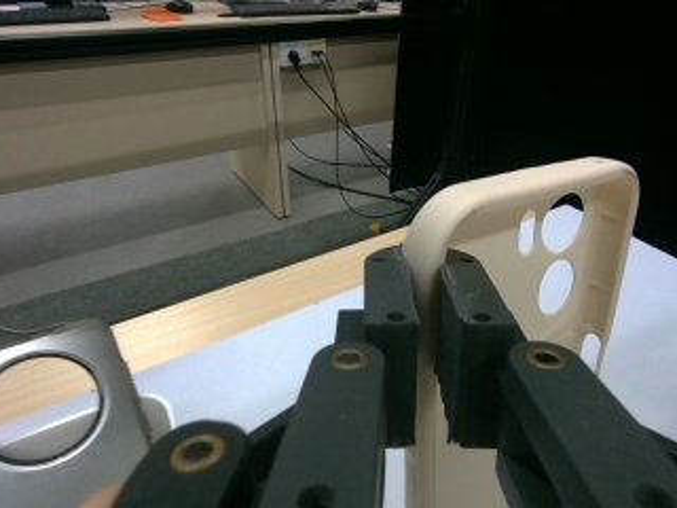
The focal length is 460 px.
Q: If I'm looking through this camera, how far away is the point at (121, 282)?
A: Measured from the camera, the point at (121, 282) is 1608 millimetres away.
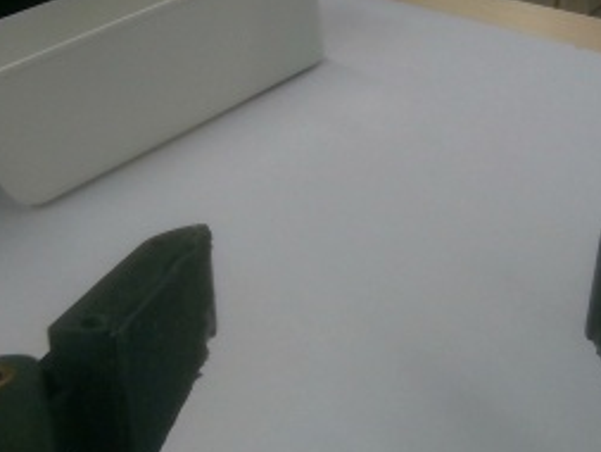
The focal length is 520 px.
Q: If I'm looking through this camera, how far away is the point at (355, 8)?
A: Measured from the camera, the point at (355, 8) is 511 millimetres away.
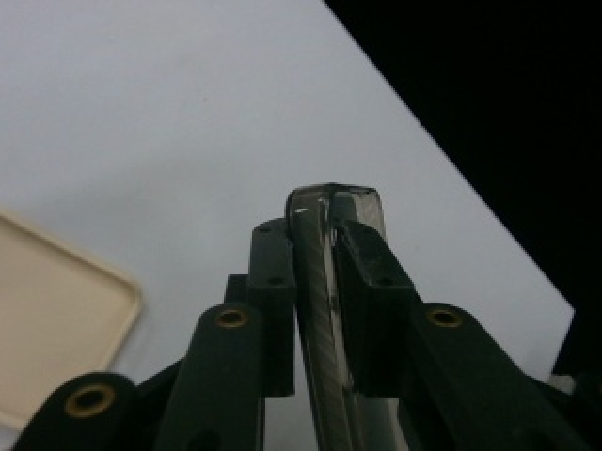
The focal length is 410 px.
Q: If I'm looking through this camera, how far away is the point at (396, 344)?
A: Measured from the camera, the point at (396, 344) is 80 millimetres away.
